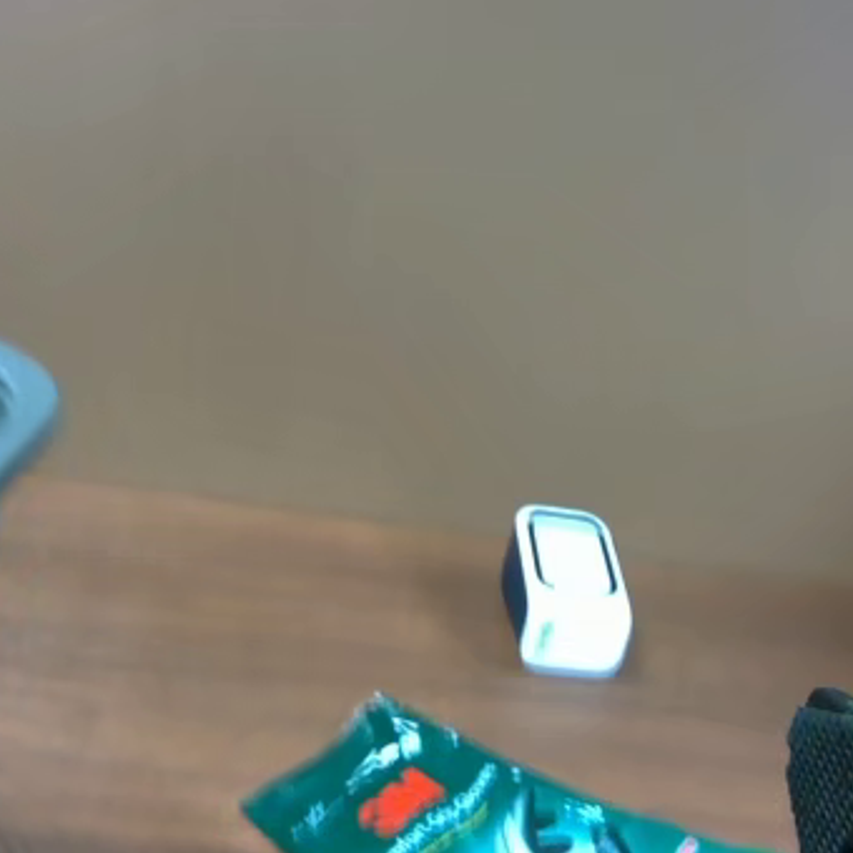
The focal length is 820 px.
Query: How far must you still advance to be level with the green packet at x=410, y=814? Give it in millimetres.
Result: 267
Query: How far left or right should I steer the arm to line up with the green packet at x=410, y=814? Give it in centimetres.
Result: right 1.9
